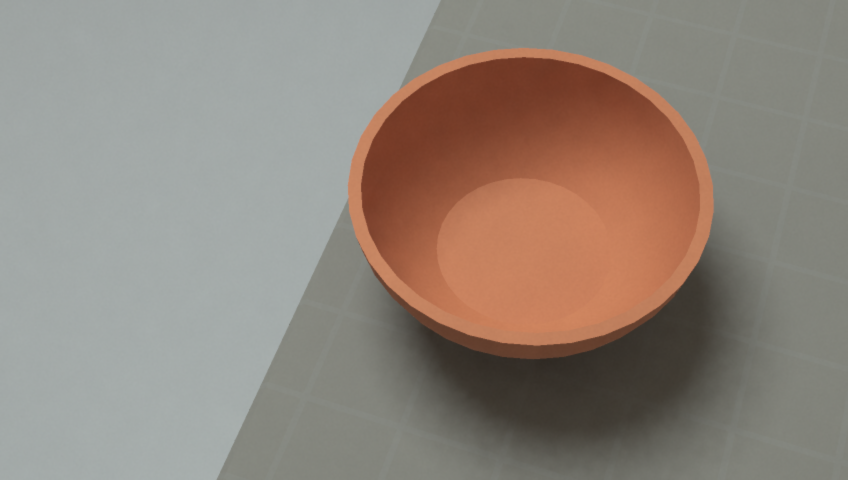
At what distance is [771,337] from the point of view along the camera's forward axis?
0.295 m

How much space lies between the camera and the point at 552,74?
1.006ft

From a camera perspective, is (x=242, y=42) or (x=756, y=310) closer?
(x=756, y=310)

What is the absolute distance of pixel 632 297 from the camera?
28.8 centimetres

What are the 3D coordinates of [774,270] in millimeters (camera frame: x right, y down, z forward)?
(86, 7, 305)

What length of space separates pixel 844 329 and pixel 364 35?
1311 millimetres

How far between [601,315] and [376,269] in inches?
2.22

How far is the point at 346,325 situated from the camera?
0.299m

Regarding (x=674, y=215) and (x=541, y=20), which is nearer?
(x=674, y=215)

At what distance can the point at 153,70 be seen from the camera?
153.9 cm

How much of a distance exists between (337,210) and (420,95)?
1.121 m

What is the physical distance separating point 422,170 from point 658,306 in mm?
74

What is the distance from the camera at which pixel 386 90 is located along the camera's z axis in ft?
4.969

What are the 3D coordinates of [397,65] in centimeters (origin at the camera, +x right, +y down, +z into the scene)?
(-3.3, -21.6, 153.6)

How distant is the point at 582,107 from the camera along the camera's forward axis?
0.310 metres

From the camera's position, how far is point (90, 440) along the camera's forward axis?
1266 millimetres

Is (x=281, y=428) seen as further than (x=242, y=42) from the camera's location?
No
